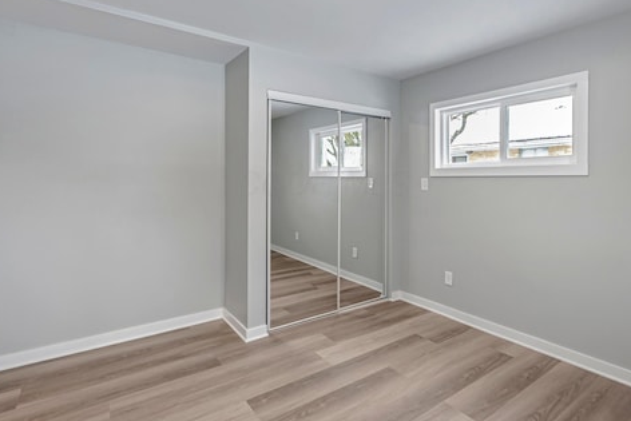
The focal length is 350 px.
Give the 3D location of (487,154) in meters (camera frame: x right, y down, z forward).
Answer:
(1.53, -0.51, 3.02)

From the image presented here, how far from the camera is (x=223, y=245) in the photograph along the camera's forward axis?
3.28 meters

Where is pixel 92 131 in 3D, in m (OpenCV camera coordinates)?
(-1.68, -0.61, 2.62)

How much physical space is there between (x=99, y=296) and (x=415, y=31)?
310 centimetres

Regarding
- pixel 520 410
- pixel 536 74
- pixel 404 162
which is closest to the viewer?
pixel 520 410

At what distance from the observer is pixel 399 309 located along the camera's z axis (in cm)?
355

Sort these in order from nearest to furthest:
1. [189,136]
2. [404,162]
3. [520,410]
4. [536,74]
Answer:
[520,410] < [536,74] < [189,136] < [404,162]

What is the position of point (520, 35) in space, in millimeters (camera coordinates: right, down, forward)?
(1540, -1318, 2464)

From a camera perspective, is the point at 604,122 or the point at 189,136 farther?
the point at 189,136

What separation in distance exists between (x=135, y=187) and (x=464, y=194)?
2.82 m

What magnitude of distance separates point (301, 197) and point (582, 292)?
2249 millimetres

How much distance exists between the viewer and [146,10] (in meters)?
2.18

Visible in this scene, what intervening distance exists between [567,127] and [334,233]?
2.10 meters

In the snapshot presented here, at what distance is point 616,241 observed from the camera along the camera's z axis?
7.38 ft

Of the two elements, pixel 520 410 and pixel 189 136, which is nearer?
pixel 520 410

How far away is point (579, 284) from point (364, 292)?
6.15 ft

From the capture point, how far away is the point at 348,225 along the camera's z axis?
3.50 m

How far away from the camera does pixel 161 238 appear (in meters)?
2.97

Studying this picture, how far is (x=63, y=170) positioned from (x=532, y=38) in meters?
3.63

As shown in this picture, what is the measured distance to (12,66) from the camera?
7.61 feet

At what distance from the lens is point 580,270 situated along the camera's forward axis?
2.44 meters

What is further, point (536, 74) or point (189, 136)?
point (189, 136)

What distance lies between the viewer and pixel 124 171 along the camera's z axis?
2766mm
